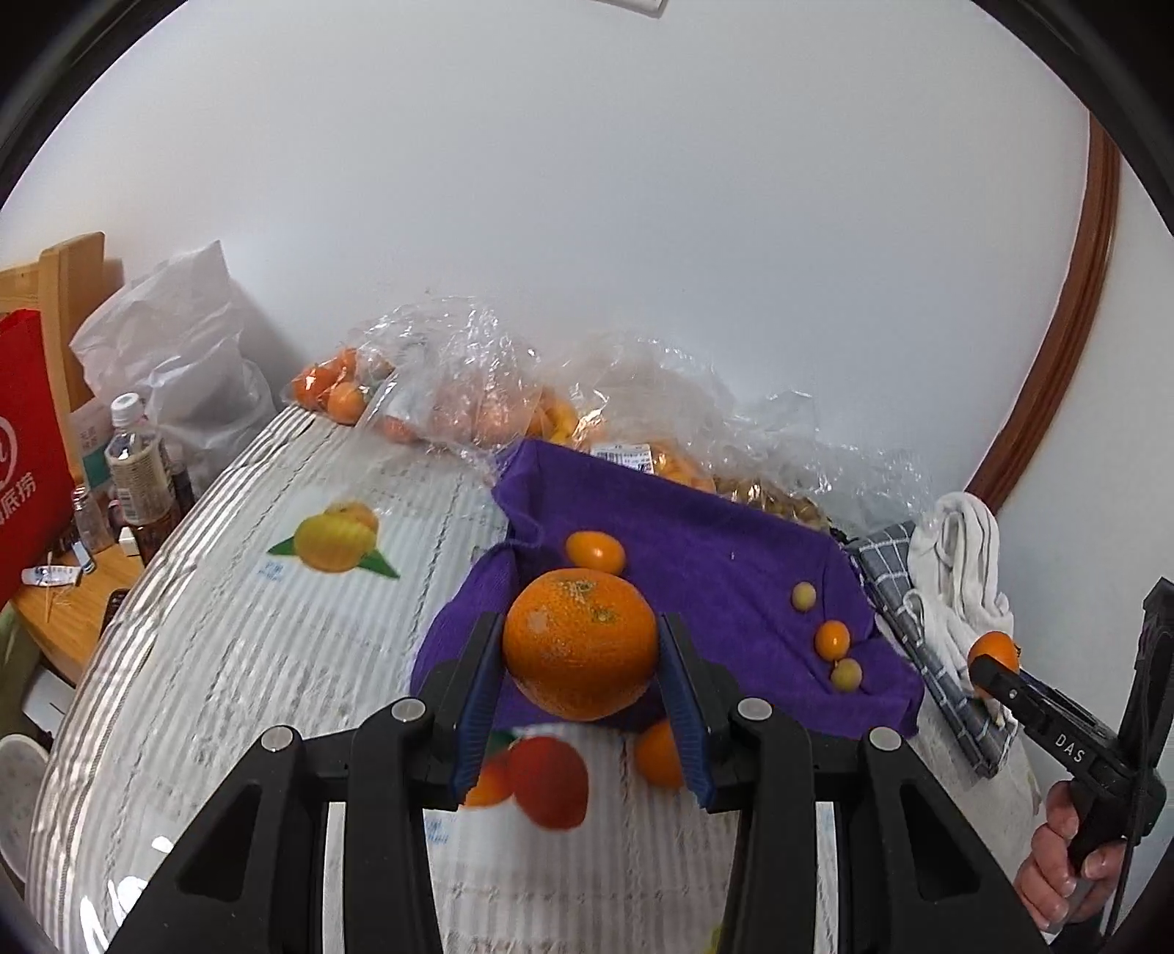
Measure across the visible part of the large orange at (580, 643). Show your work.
True size ≈ 4.0 cm
Edges: (580, 568), (580, 721)
Size in the image = 721 − 568 = 153 px
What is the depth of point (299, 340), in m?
0.435
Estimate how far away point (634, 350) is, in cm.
41.9
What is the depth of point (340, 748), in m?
0.067
